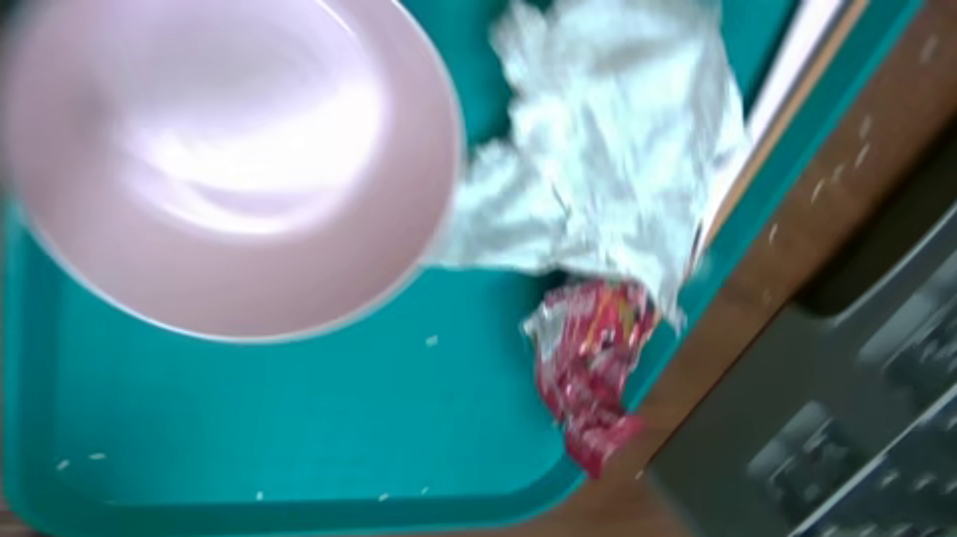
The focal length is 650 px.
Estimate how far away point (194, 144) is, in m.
0.21
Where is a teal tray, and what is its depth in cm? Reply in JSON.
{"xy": [366, 430], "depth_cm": 33.2}
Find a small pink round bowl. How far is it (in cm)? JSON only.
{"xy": [228, 130], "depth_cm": 21.2}
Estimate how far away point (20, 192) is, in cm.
16.1
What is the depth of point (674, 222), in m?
0.26
